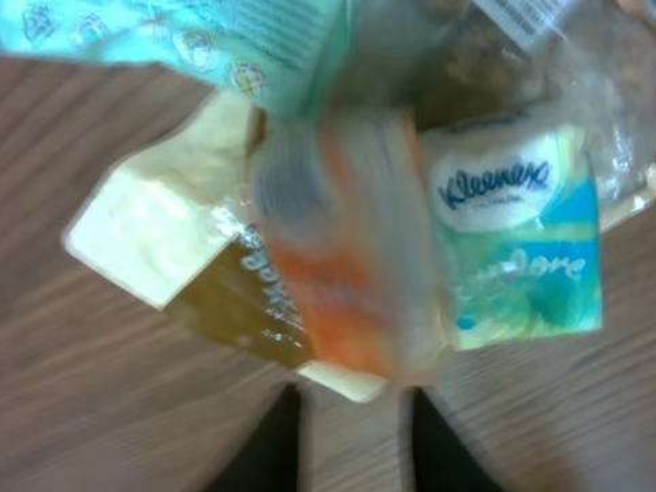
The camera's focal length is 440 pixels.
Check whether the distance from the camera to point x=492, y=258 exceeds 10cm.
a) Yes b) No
a)
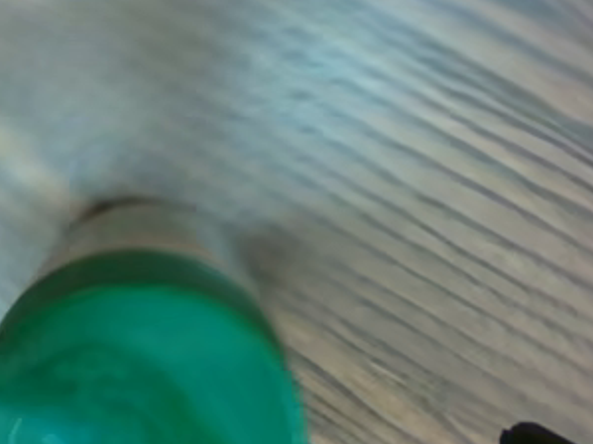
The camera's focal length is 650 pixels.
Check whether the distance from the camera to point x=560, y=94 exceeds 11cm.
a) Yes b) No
a)
